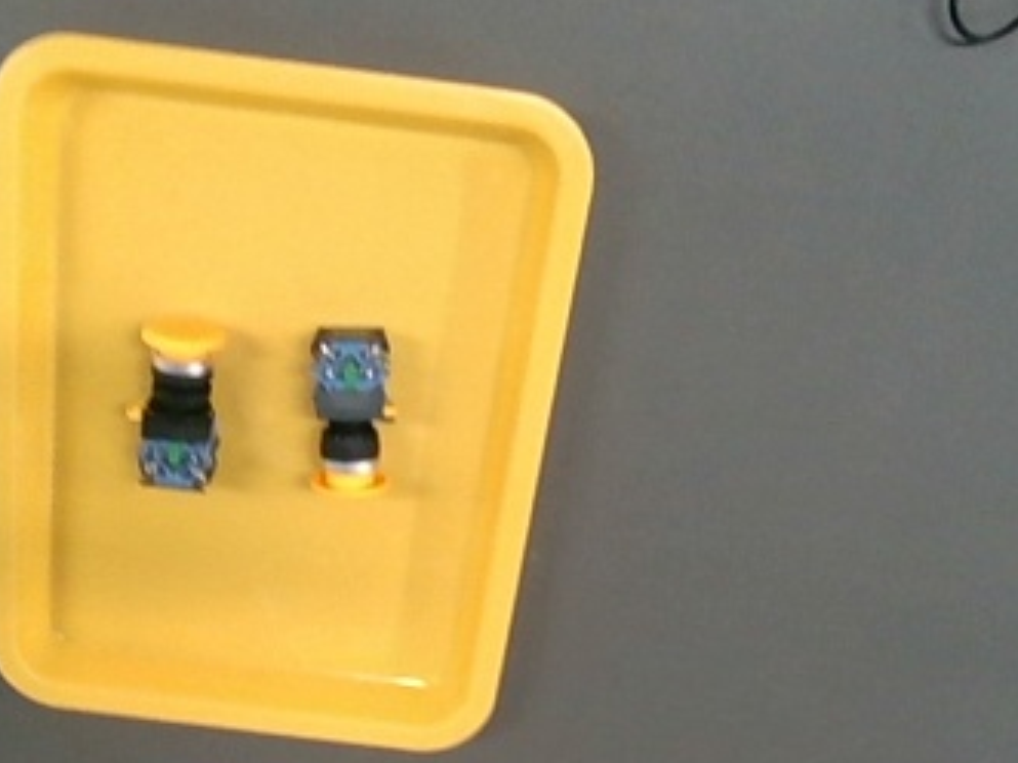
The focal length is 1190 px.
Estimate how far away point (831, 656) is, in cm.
63.8
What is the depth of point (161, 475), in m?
0.578
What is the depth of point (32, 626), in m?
0.632
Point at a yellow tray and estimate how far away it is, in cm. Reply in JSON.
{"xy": [278, 201], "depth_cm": 55.5}
